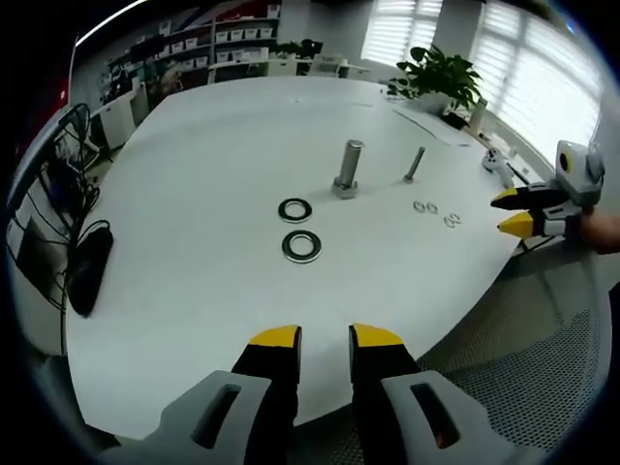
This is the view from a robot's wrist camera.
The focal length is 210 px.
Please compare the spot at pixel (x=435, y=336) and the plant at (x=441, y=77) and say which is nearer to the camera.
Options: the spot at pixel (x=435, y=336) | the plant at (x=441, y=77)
the spot at pixel (x=435, y=336)
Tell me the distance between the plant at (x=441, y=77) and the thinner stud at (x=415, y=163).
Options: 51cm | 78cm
78cm
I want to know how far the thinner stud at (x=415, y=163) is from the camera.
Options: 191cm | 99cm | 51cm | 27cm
27cm
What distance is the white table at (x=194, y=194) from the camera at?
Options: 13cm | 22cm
22cm
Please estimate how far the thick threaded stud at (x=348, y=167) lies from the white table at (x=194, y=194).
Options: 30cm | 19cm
19cm
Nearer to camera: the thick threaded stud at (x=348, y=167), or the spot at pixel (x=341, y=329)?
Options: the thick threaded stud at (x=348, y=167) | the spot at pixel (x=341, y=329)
the spot at pixel (x=341, y=329)
